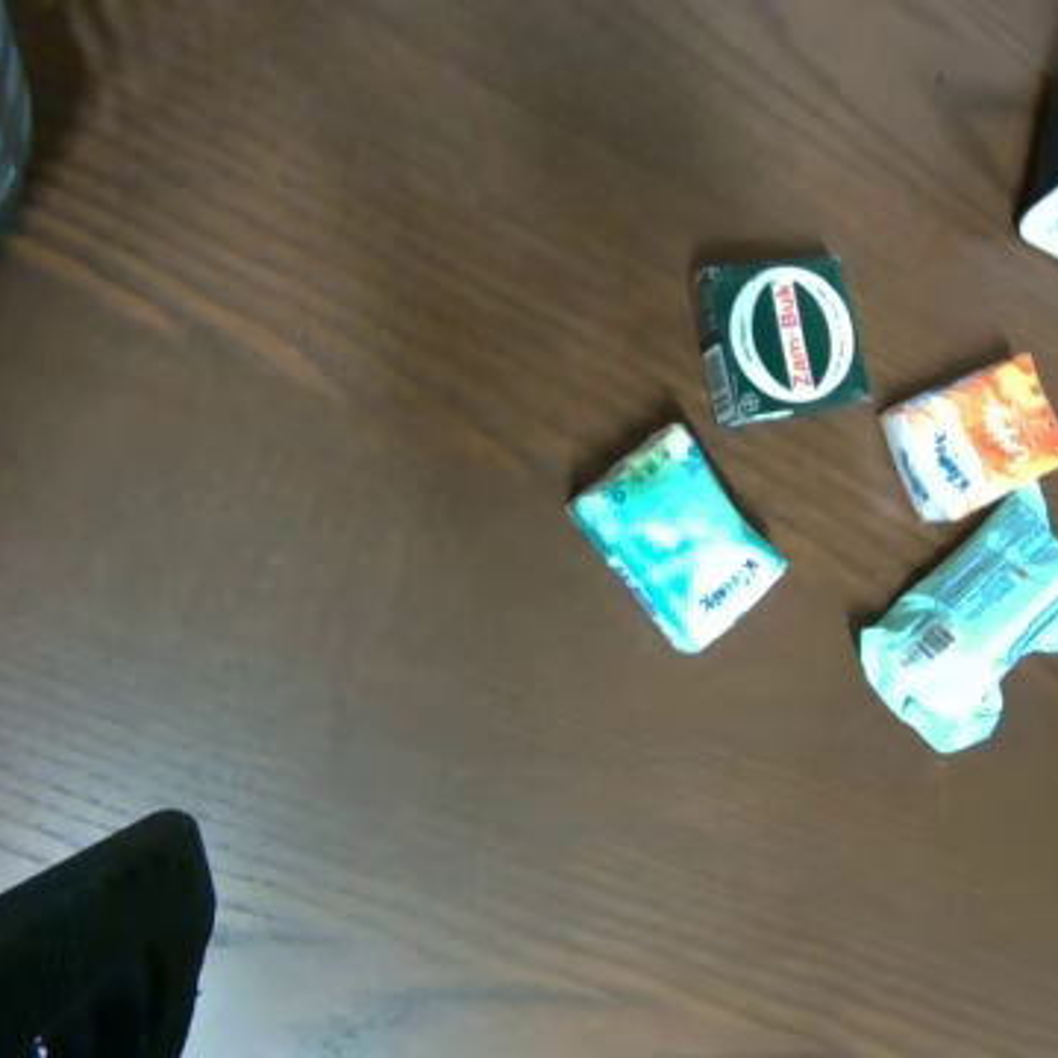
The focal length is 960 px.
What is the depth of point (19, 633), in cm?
31.0
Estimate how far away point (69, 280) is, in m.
0.323
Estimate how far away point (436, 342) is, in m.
0.364
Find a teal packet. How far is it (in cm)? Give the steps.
Position in the image: (662, 524)
Endpoints: (619, 461), (742, 616)
Span in the image = √((742 - 619)² + (616 - 461)²) = 198 px
Real span ≈ 7.6 cm
Distance = focal length × real span / span in the image = 960 × 7.6 / 198 = 36.8 cm
